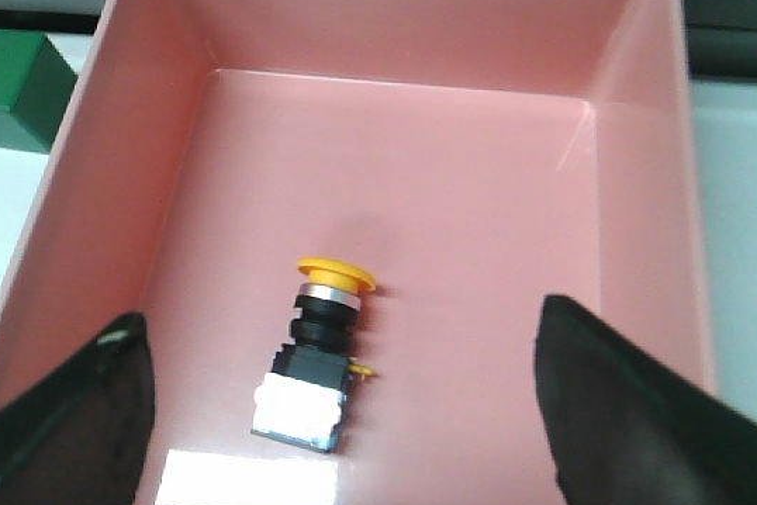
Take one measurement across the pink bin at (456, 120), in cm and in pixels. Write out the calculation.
Actual span ≈ 23.5 cm
Edges: (30, 219), (700, 252)
Span in pixels = √((700 - 30)² + (252 - 219)²) = 671 px
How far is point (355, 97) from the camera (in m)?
0.38
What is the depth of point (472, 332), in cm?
32.0
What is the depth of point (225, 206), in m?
0.36
